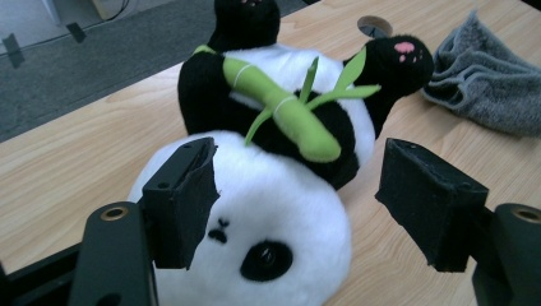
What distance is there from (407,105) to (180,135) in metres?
0.250

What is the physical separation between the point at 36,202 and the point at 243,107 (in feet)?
0.673

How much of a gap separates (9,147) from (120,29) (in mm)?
1243

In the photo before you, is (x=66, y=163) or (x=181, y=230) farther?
(x=66, y=163)

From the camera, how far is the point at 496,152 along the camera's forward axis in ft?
0.947

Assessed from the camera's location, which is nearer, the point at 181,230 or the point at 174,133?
the point at 181,230

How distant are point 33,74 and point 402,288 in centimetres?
144.3

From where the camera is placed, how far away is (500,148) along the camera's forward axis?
0.956 ft

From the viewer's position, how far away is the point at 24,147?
25.7 centimetres

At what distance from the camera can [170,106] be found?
29.0 cm

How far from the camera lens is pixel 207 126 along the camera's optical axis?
17.5 cm

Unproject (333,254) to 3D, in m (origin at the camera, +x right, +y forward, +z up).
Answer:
(0.035, 0.155, -0.057)

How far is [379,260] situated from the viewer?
8.96 inches

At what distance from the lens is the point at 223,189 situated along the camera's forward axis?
5.68 inches

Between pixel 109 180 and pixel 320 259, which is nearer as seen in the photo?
pixel 320 259

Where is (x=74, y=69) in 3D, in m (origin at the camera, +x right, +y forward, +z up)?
(-0.811, 1.136, 0.347)

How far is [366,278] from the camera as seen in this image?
0.724ft
